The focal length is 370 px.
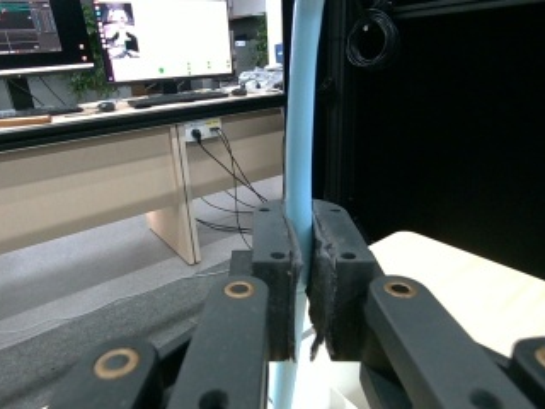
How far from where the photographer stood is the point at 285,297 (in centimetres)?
8.1

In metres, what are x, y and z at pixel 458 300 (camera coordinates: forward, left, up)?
(0.450, -0.226, -0.117)

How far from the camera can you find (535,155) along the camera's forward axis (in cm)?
93.8

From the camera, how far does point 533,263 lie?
3.347 ft

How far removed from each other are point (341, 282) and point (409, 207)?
1.321 meters

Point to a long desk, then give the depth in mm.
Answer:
(34, 171), 1271 mm

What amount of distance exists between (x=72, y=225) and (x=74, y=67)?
729 mm

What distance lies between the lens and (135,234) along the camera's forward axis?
2107 mm

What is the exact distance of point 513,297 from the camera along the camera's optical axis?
450 millimetres

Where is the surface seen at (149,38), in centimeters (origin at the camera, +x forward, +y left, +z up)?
(162.4, 54.8, 73.6)

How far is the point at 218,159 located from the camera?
5.410 feet

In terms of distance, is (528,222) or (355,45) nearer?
(528,222)

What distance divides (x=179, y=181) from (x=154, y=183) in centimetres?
10.5

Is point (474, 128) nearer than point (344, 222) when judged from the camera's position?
No

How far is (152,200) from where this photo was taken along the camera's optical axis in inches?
61.79

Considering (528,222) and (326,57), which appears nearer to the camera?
(528,222)

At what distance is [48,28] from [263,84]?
3.150ft

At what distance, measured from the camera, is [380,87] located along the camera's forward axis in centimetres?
125.4
